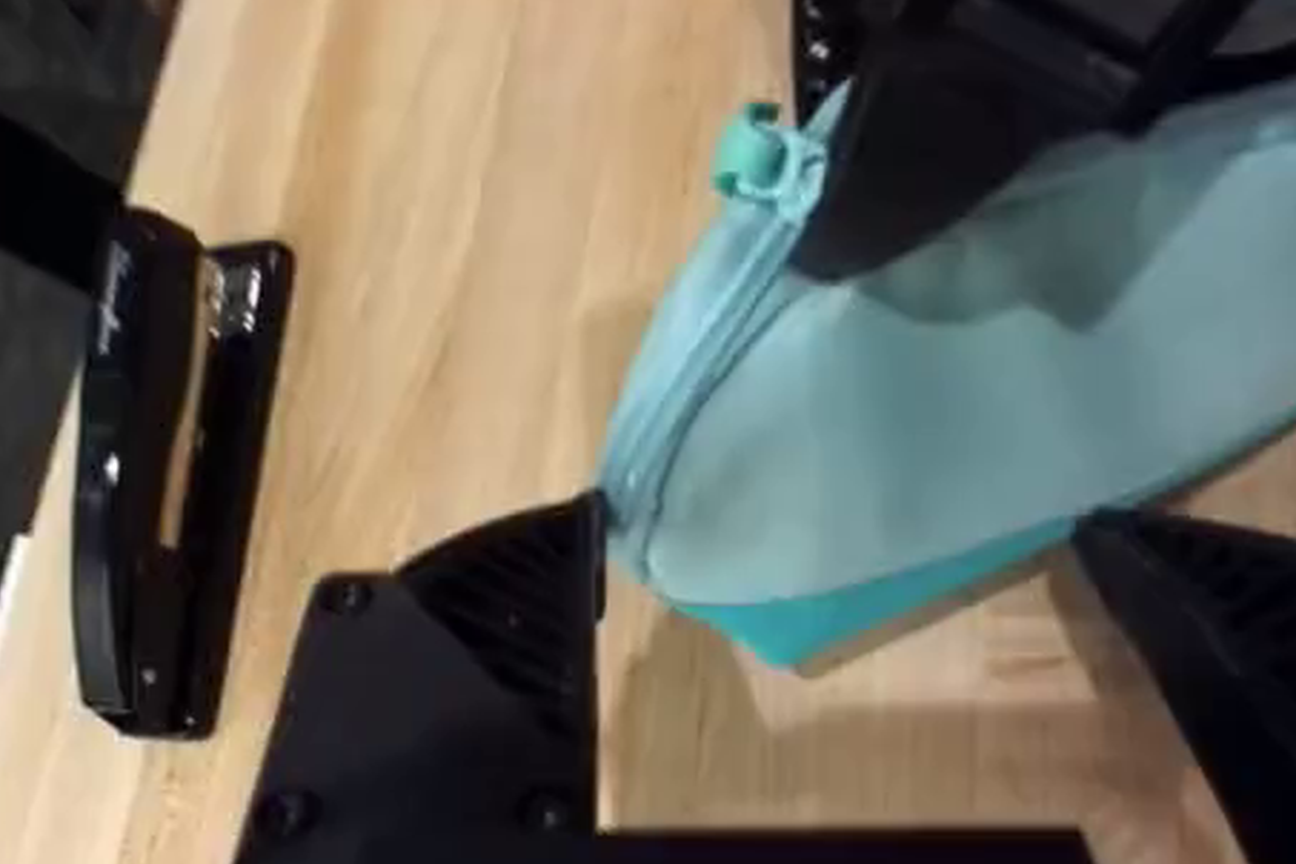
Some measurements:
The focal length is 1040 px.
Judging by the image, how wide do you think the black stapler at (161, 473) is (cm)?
6.0 centimeters.
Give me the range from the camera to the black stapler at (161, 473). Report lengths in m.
0.354 meters.
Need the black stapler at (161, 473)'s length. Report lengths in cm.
16.9 centimeters.
